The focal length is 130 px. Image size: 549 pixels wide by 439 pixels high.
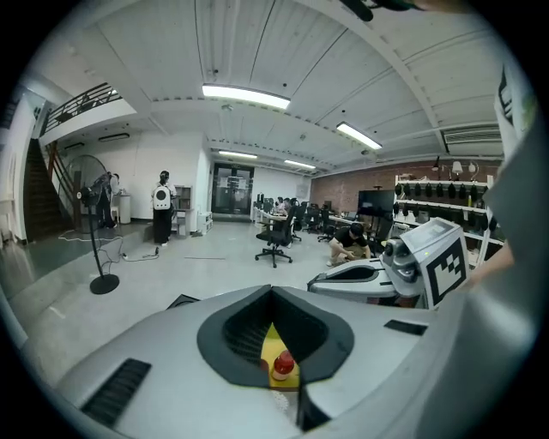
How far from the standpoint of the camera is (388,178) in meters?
3.057

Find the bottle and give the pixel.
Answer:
(283, 368)

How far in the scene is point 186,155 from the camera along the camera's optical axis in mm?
2927

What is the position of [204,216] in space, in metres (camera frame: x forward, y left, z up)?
(3.604, 2.116, 0.066)

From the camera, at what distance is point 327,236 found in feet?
13.549

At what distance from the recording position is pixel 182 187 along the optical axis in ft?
9.665

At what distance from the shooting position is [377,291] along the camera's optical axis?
0.353ft

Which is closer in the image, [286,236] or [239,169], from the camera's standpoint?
[286,236]

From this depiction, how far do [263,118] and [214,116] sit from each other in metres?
1.122

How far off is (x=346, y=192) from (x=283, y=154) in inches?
107.56

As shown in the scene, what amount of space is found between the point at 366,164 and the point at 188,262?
216.36 inches

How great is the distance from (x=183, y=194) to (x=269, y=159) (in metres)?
3.292

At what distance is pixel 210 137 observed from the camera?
340.5cm

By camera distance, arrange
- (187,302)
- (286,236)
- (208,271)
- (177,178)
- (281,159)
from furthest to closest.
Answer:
1. (281,159)
2. (177,178)
3. (286,236)
4. (208,271)
5. (187,302)

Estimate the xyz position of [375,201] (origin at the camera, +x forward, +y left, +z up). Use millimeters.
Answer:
(3103, -2829, 499)

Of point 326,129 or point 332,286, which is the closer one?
point 332,286

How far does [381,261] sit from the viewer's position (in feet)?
0.505

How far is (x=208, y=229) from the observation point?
13.224ft
